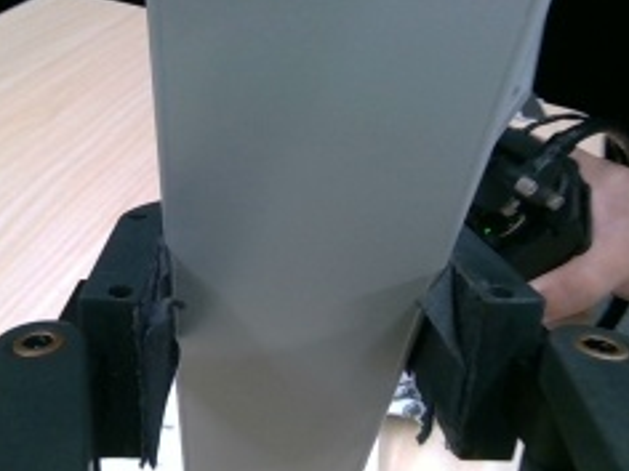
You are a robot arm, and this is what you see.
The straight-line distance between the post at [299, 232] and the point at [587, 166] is 24.3 centimetres.
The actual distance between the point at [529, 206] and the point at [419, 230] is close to 18.6 centimetres.
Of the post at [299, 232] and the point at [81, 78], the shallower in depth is the post at [299, 232].
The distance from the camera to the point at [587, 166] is 28.6 centimetres.
